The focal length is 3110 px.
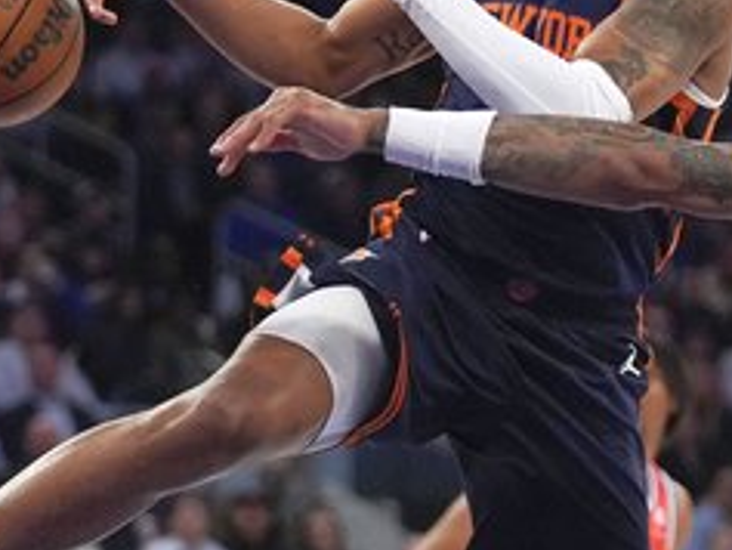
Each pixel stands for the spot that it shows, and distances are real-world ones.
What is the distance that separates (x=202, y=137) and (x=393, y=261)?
42.3 ft

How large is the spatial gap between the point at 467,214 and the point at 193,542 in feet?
27.9

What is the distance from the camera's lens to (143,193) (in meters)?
18.6

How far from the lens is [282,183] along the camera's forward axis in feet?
62.5

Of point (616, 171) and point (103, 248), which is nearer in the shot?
point (616, 171)

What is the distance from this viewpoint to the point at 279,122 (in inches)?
200

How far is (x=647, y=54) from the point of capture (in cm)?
581

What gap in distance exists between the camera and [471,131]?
5.27 meters

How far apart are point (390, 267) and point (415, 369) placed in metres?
0.24

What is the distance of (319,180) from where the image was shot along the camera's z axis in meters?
19.1

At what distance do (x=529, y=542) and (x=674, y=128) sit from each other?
87 centimetres

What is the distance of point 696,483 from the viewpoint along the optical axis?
17.8 meters

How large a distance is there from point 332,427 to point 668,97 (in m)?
0.89

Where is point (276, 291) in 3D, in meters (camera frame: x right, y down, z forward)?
(-0.18, 0.03, 6.39)

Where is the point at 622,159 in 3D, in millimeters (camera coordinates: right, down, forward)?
(435, -197, 5273)

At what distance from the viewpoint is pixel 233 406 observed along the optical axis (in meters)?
5.77

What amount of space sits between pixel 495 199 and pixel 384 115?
2.99 ft

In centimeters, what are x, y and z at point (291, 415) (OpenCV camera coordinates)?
(-14, 26, 580)

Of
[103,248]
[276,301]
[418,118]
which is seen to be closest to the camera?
[418,118]

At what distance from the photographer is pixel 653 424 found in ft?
28.1

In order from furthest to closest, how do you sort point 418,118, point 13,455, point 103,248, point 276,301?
1. point 103,248
2. point 13,455
3. point 276,301
4. point 418,118

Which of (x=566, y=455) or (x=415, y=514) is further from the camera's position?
(x=415, y=514)

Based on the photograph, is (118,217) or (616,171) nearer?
(616,171)
